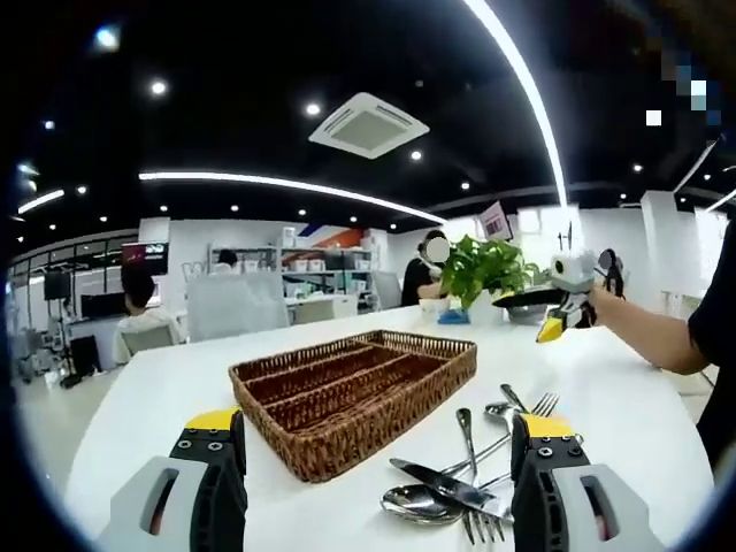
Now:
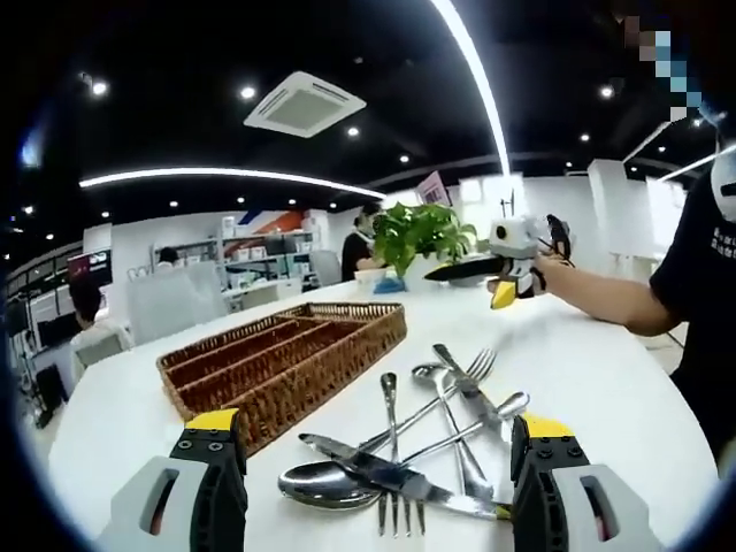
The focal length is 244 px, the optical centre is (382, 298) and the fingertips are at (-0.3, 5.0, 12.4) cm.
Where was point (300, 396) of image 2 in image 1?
[389, 424]
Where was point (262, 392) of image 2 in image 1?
[362, 420]
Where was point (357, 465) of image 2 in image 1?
[445, 488]
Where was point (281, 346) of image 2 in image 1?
[364, 374]
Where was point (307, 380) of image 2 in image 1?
[398, 410]
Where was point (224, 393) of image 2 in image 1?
[309, 414]
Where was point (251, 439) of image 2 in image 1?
[344, 460]
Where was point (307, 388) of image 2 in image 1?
[396, 417]
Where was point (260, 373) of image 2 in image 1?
[343, 397]
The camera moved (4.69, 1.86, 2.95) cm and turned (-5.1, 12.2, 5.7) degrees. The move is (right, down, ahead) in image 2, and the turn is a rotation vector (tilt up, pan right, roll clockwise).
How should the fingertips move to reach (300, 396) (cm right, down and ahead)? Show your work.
Match in image 1: (389, 424)
Lens distortion: too large to triangulate
Depth ≈ 20.7 cm
Right of the camera ≈ -7.7 cm
Down from the camera ≈ 9.2 cm
From the fingertips = (right, down, depth) - fingertips = (-7.7, 9.2, 20.7) - (-0.3, 5.0, 12.4) = (-7.4, 4.2, 8.3) cm
Would the fingertips close on that exact spot? no
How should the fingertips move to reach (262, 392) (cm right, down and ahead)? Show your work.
Match in image 1: (362, 420)
Lens distortion: too large to triangulate
Depth ≈ 17.3 cm
Right of the camera ≈ -9.9 cm
Down from the camera ≈ 7.8 cm
From the fingertips = (right, down, depth) - fingertips = (-9.9, 7.8, 17.3) - (-0.3, 5.0, 12.4) = (-9.6, 2.8, 4.9) cm
Would the fingertips close on that exact spot? no
